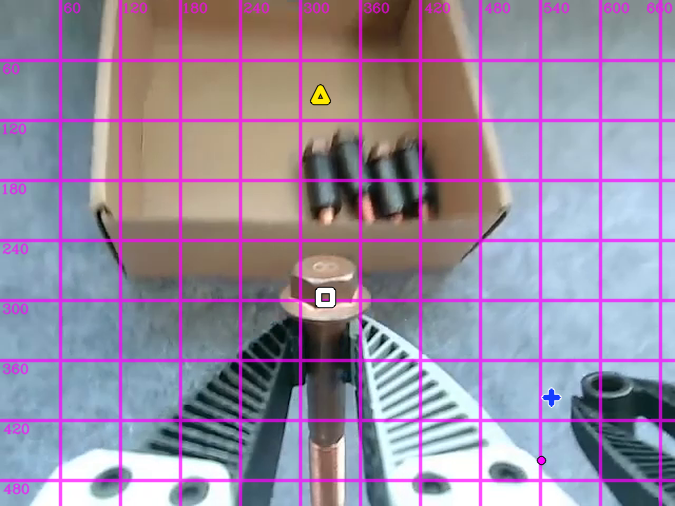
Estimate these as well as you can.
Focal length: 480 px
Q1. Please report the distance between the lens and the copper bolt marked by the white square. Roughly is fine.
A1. 10cm

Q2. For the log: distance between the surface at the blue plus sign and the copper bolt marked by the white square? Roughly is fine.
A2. 19cm

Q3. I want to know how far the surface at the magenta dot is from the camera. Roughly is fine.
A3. 23cm

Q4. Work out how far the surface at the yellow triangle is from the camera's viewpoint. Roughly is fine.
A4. 30cm

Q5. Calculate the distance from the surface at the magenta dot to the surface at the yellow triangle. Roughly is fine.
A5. 24cm

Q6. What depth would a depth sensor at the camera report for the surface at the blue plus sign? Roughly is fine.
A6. 25cm

